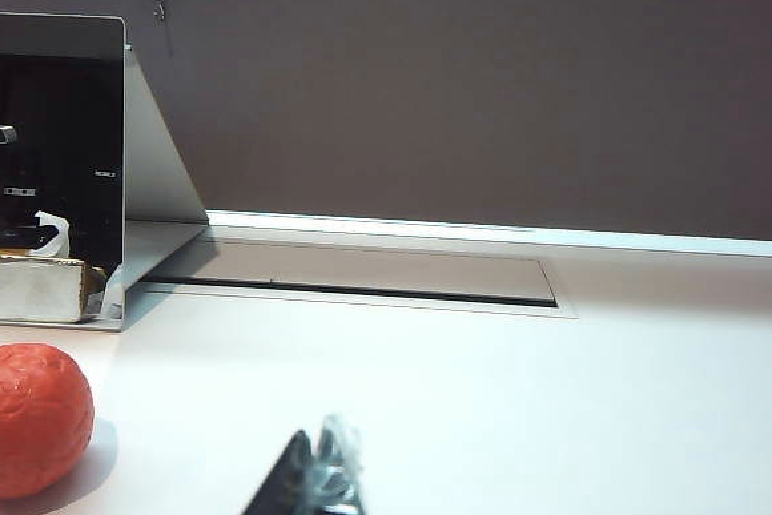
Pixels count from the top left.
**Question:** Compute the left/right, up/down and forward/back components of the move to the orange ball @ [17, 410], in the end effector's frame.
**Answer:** 16.1cm to the left; 14.9cm down; 12.7cm forward

